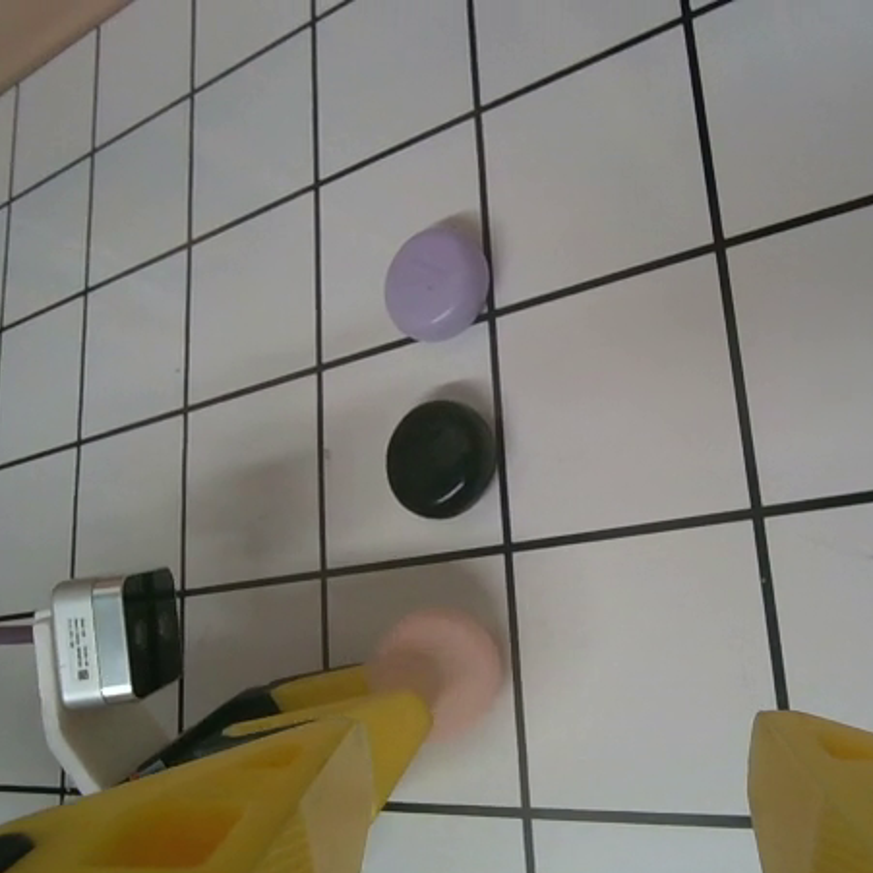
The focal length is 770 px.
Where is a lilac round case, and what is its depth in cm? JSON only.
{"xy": [436, 285], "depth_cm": 31.9}
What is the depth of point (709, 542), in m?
0.268
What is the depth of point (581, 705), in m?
0.282
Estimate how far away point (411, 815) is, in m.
0.310
